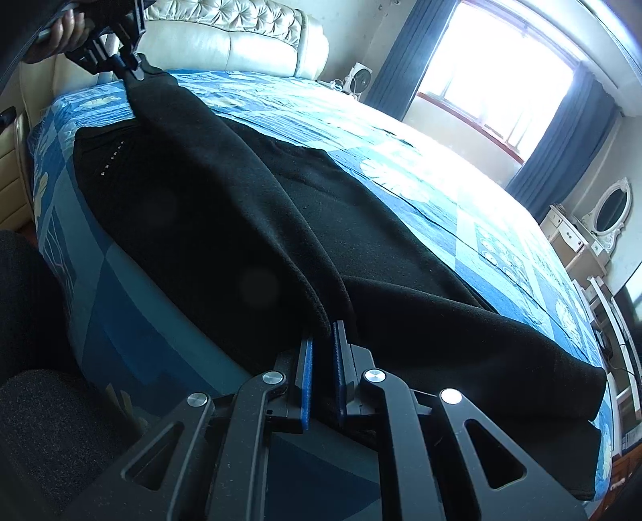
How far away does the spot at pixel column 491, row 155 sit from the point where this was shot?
224.0cm
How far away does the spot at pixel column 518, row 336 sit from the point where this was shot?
13.2cm
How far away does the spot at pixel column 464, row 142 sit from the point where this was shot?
234.9cm
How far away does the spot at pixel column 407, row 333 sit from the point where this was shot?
13.5cm
